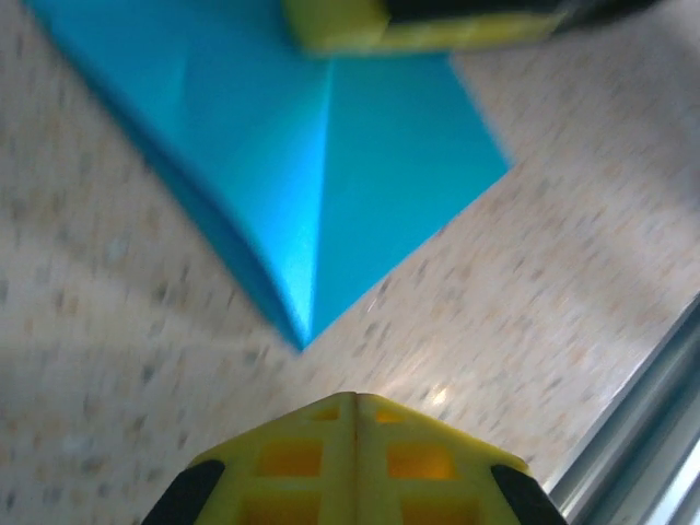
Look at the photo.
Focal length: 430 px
How much distance separates the camera from the spot at pixel (194, 277), in inches?
The camera is 4.0 inches from the spot at pixel (194, 277).
How much more remote from the camera is the spot at pixel (436, 62) than the spot at pixel (242, 175), in inches?
The spot at pixel (436, 62) is farther by 1.2 inches.
Tell which is farther away: the spot at pixel (562, 439) or the spot at pixel (125, 370).
My answer is the spot at pixel (562, 439).
From the spot at pixel (194, 277), how far is the spot at pixel (562, 439), in inches?
My estimate is 5.0 inches.
Find the distance between the spot at pixel (112, 58) and the spot at pixel (242, 175). Report lengths in inches.
1.5 inches
distance camera the spot at pixel (112, 58)
Report lengths in inches.
Close to 3.8 inches.
Tell me the distance from the viewpoint to the spot at pixel (210, 86). Report lengths in inches.
Maybe 4.2 inches.
Not the pixel distance, the real one: how far is the spot at pixel (436, 62) from the spot at pixel (210, 86), in inches?
Close to 2.8 inches.
